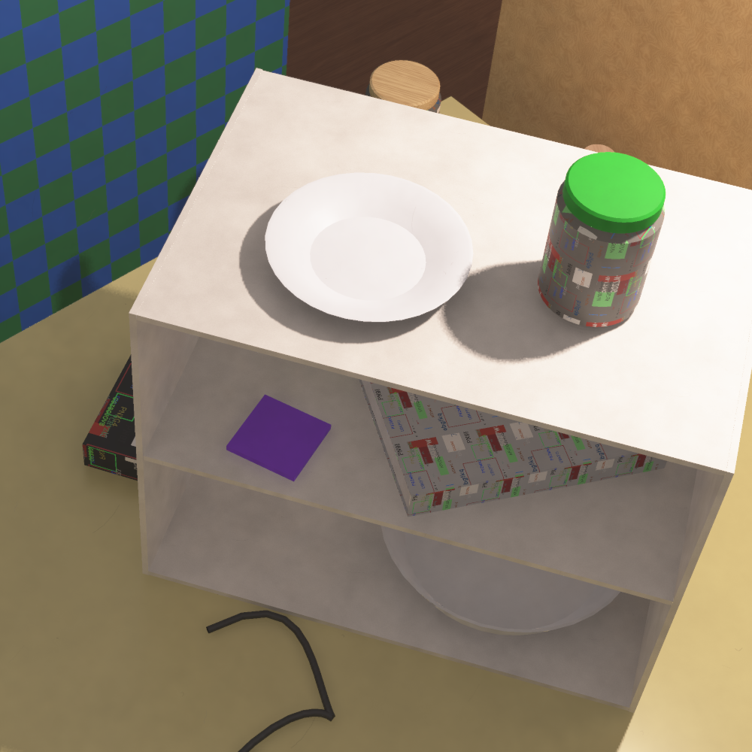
(1) Let me know the depth of the surface at [745, 276].
a. 0.53 meters
b. 0.34 meters
c. 1.28 meters
d. 0.83 meters
Solution: c
(2) Let me know the depth of the plate at [368, 247].
a. 0.61 meters
b. 2.63 meters
c. 1.26 meters
d. 5.48 meters
Solution: c
(3) Let me know the depth of the surface at [483, 584].
a. 2.95 meters
b. 1.48 meters
c. 5.85 meters
Solution: b
(4) Let me know the depth of the tile at [278, 438].
a. 2.75 meters
b. 0.66 meters
c. 1.35 meters
Solution: c
